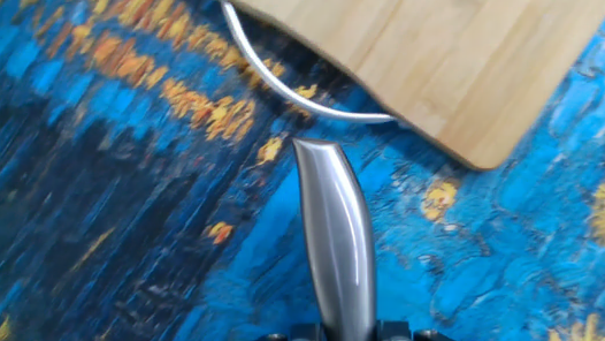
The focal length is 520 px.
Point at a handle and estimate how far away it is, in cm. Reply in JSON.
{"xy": [337, 221], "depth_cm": 16.3}
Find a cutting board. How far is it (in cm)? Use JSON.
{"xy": [460, 52], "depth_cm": 27.4}
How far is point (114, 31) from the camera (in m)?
0.289
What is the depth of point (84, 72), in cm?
28.9
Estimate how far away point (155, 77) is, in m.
0.289
